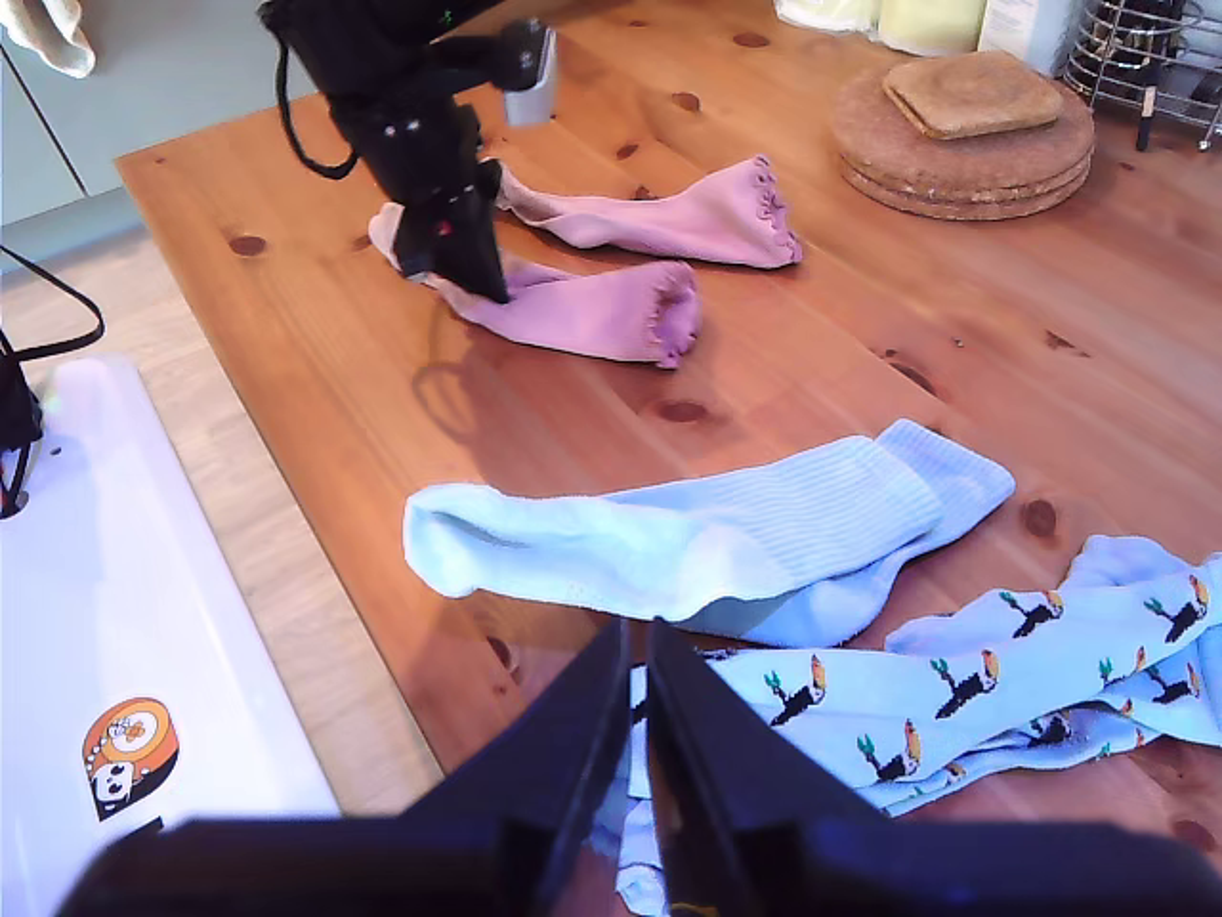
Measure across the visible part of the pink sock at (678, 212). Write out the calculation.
Actual size ≈ 19.0 cm
Endpoints: (512, 212), (783, 212)
Size in the image = 783 − 512 = 271 px
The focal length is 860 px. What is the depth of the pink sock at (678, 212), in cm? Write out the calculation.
Depth = focal length × actual size / size in the image = 860 × 19.0 / 271 = 60.3 cm
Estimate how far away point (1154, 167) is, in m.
0.618
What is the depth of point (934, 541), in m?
0.395
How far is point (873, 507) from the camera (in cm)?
39.8
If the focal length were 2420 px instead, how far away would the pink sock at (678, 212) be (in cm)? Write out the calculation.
Depth = focal length × actual size / size in the image = 2420 × 19.0 / 271 = 169.7 cm
